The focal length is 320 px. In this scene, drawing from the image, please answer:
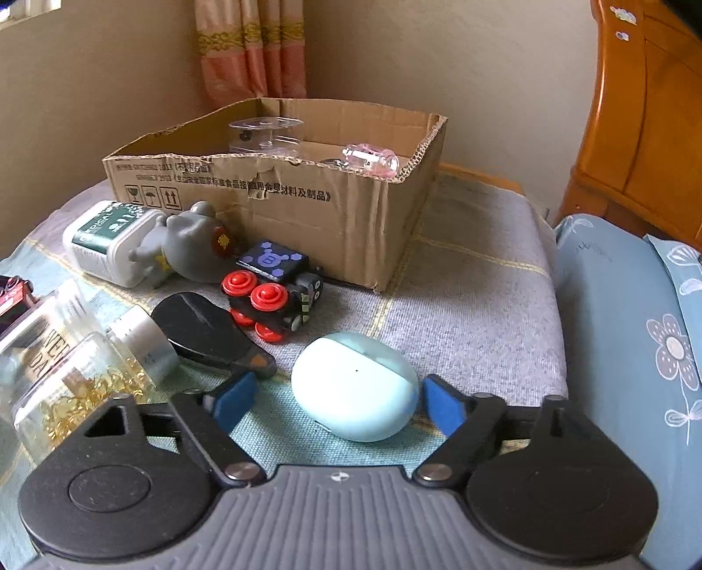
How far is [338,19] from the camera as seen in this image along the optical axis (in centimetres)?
67.1

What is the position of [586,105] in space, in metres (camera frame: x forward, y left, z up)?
(0.530, -0.619, 0.488)

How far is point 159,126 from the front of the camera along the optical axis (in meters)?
0.598

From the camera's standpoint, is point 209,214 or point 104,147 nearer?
point 209,214

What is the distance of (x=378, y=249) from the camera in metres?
0.181

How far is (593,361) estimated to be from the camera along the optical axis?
0.300 metres

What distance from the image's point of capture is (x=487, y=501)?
4.5 centimetres

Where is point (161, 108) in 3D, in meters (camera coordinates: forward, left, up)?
(0.578, 0.413, 0.446)

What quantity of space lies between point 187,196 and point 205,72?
2.112 ft

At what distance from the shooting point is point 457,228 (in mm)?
271

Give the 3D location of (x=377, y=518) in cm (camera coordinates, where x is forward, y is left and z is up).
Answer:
(4.6, -0.6, -3.6)

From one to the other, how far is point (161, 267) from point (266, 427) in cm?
12.8

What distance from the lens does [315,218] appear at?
182 millimetres

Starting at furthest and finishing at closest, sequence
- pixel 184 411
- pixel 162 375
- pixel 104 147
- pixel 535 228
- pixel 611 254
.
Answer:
pixel 104 147 > pixel 611 254 > pixel 535 228 > pixel 162 375 > pixel 184 411

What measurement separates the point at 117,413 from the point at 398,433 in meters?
0.119

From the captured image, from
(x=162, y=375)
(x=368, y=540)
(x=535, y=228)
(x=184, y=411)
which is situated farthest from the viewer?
(x=535, y=228)

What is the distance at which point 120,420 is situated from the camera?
0.245 feet

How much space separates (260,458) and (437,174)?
0.349 m

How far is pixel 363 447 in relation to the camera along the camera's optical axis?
138 millimetres

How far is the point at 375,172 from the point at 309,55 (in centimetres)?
80.7

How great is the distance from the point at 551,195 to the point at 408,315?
0.824m

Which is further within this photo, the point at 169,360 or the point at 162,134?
the point at 162,134

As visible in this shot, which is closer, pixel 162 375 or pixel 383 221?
pixel 162 375
